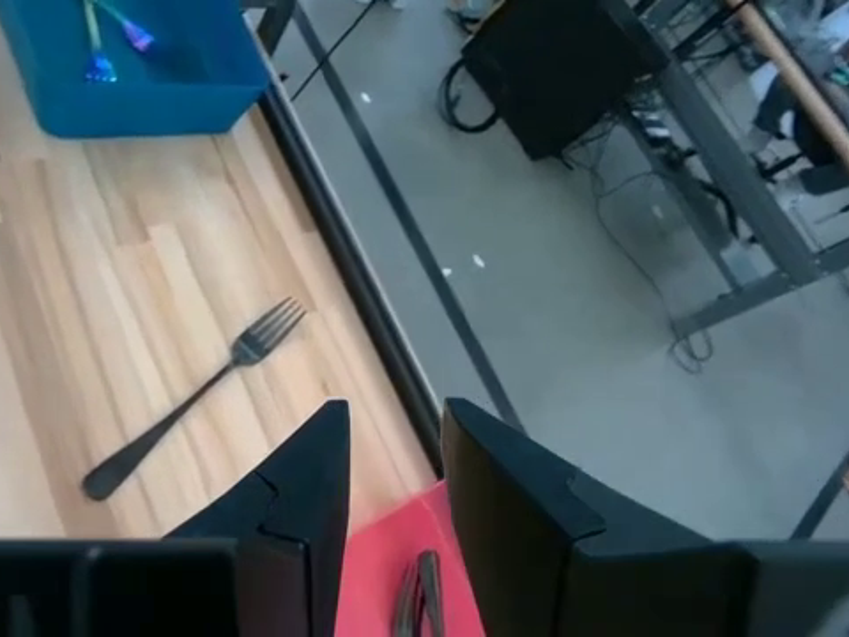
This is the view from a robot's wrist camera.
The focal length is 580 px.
the dark fork left or right of hand: left
the dark fork forward distance from tips along the approach axis (cm): 26.4
